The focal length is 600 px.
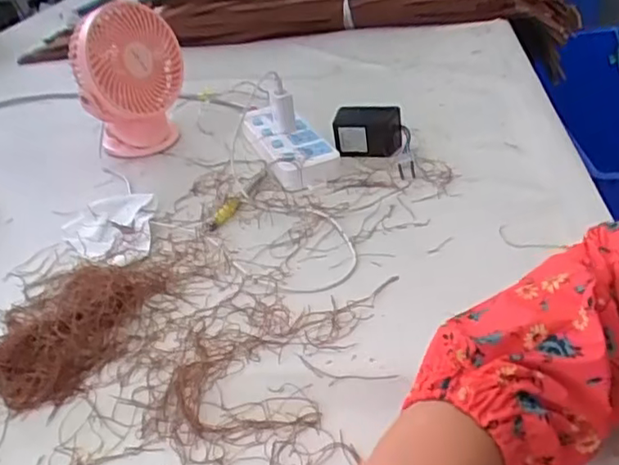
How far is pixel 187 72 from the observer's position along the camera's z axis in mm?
1174

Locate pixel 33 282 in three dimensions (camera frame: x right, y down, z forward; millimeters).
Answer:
(-259, 47, 561)

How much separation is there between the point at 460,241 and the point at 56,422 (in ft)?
1.198

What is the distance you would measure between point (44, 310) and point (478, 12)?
2.877ft

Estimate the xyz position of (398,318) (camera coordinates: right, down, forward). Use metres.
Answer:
(0.071, 0.068, 0.475)

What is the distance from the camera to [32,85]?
1.166m

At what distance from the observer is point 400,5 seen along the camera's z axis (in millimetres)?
1061

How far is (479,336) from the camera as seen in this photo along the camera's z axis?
317 mm

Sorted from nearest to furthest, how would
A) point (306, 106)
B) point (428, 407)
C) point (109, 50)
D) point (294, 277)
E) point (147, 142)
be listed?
point (428, 407), point (294, 277), point (109, 50), point (147, 142), point (306, 106)

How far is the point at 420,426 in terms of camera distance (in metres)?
0.285

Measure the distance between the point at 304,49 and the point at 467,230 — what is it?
0.565m

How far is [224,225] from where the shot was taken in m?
0.605

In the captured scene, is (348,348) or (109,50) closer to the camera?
(348,348)

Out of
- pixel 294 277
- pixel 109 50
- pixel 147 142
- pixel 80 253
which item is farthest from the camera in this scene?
pixel 147 142

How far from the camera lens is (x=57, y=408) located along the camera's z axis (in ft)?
1.403

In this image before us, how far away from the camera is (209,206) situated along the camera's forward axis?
64.5 centimetres

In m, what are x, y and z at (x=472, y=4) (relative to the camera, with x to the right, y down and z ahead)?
(0.286, -0.401, 1.049)

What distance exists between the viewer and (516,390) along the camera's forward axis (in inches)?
11.43

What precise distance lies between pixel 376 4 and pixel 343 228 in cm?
64.2

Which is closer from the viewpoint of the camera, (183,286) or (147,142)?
(183,286)

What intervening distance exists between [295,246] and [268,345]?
0.133 metres

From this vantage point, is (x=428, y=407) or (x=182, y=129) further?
(x=182, y=129)

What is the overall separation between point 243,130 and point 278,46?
390mm
